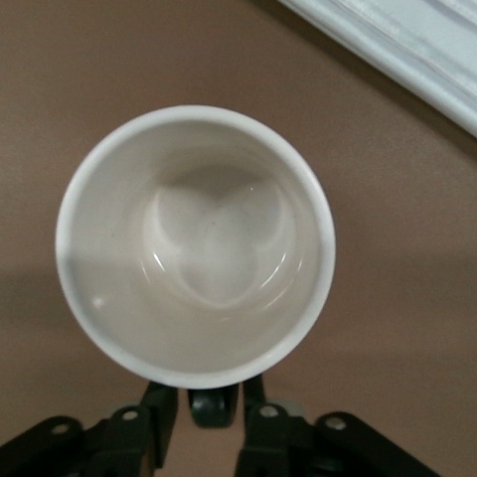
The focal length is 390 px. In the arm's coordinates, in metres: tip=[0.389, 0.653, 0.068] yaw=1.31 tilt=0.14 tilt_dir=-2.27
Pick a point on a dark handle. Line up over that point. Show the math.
Dark handle: at (212, 405)
Going straight down, the gripper lands at: (208, 380)
Gap right in the image ≈ 0.005 m
Gap up in the image ≈ 0.000 m
Image right, in the arm's axes = (cos(yaw), sin(yaw)) = (cos(1.31), sin(1.31)) = (0.258, 0.966)
Image up, in the arm's axes = (-sin(yaw), cos(yaw)) = (-0.966, 0.258)
Move = gap right × image right + gap up × image up = 0.005 × (0.258, 0.966) + 0.000 × (-0.966, 0.258) = (0.001, 0.005) m
New position = tip + move = (0.389, 0.653) + (0.001, 0.005) = (0.390, 0.658) m
Length of the move = √(0.001² + 0.005²) = 0.005 m
Lined up before moving (within 0.02 m)? 0.005 < 0.02, so yes
